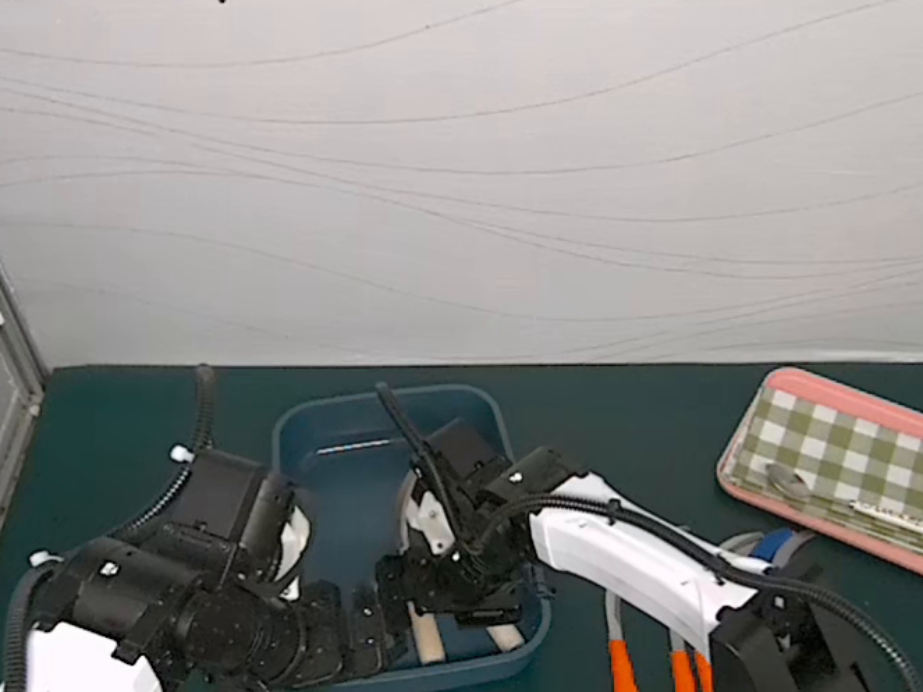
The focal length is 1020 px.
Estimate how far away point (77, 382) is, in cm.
122.8
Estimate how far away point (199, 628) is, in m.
0.534
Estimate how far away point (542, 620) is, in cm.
94.0
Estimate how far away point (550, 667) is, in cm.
97.6
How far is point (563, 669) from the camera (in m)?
0.981
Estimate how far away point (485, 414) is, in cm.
110.9
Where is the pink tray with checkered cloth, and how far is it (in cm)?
(920, 492), 112.0 cm
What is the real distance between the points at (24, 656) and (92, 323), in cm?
81.0
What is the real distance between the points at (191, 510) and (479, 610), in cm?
37.2
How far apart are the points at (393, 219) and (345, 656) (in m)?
0.587
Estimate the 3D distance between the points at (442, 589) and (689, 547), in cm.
28.4
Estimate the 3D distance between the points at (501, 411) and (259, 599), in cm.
51.4
